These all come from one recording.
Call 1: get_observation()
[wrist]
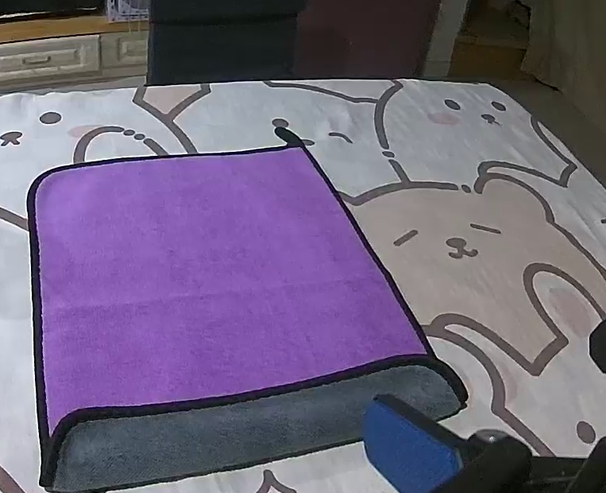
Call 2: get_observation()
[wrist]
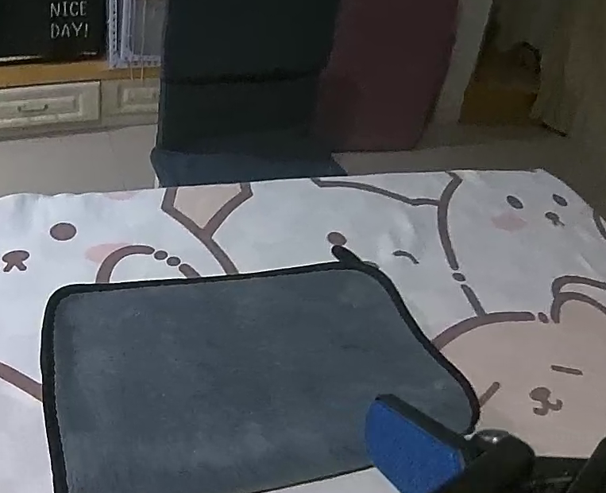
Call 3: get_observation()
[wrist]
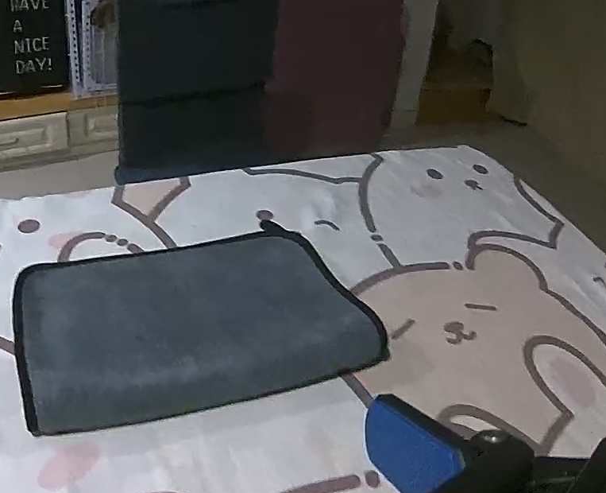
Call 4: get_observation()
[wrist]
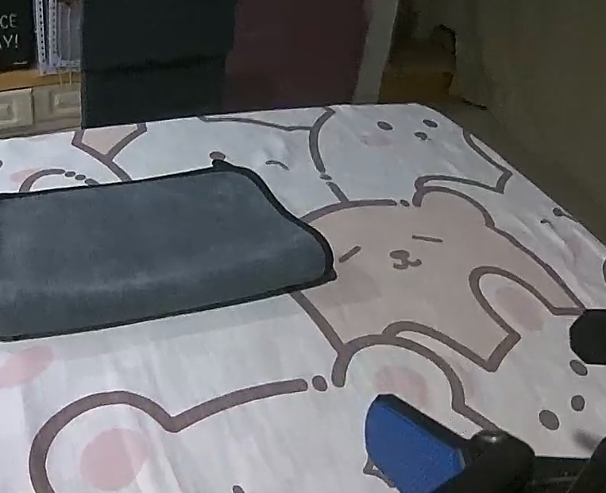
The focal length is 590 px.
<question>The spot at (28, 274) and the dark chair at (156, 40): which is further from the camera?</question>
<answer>dark chair at (156, 40)</answer>
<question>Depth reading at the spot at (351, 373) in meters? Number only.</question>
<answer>0.459</answer>
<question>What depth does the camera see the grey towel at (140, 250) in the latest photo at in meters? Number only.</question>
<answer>0.503</answer>
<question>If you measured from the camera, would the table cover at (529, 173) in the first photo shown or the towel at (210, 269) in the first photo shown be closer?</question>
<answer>towel</answer>
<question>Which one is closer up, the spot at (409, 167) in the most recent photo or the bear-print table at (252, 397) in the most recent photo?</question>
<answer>bear-print table at (252, 397) in the most recent photo</answer>
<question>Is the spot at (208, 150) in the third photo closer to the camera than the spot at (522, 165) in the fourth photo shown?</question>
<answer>Yes</answer>
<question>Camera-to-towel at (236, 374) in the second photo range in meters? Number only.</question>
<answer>0.416</answer>
